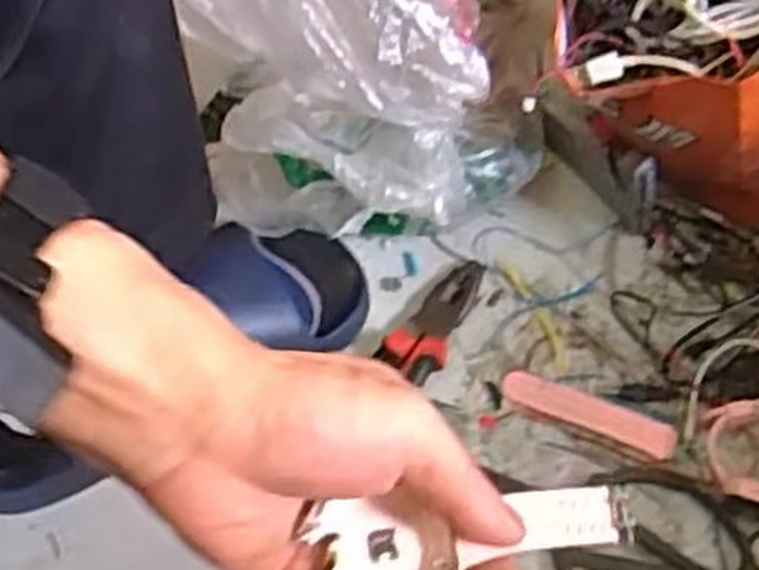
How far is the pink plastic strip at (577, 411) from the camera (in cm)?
69.4
